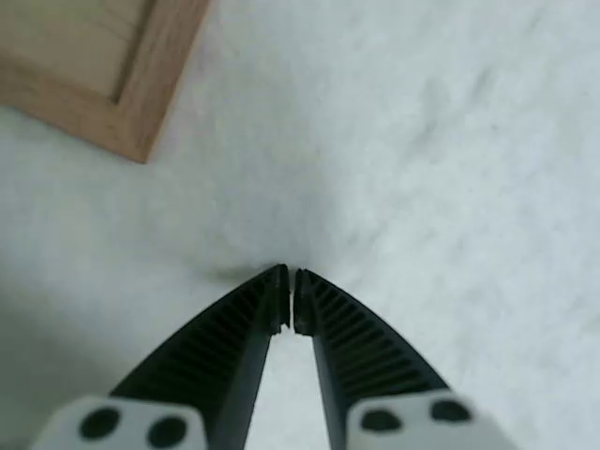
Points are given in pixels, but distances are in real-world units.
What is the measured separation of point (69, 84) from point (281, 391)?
0.102m

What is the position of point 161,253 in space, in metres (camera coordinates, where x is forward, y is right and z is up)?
(0.116, -0.036, -0.010)

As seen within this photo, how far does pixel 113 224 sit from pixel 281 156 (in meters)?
0.048

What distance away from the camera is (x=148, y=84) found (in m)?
0.099

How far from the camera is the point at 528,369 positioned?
13.3 centimetres

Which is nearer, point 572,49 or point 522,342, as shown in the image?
point 572,49

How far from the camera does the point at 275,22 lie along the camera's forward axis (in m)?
0.102

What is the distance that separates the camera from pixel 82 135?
0.101 m

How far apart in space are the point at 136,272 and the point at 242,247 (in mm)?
30

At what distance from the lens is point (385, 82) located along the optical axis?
10.7cm

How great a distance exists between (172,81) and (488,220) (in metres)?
0.091

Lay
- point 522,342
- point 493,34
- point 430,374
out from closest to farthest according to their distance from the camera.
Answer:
1. point 430,374
2. point 493,34
3. point 522,342

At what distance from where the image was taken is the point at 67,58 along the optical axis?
0.324 ft

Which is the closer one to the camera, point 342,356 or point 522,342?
point 342,356

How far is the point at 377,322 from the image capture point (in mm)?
98

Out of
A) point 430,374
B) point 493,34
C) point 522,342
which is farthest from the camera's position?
point 522,342

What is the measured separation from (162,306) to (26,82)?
65 millimetres

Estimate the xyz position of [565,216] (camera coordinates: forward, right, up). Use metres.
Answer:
(0.119, 0.076, 0.001)

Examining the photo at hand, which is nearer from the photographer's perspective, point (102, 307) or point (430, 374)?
point (430, 374)

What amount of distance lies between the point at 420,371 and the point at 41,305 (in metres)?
0.100

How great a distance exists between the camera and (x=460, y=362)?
0.131m

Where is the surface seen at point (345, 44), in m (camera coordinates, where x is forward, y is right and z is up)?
(0.104, 0.012, 0.042)

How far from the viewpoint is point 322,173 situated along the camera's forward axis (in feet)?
0.368
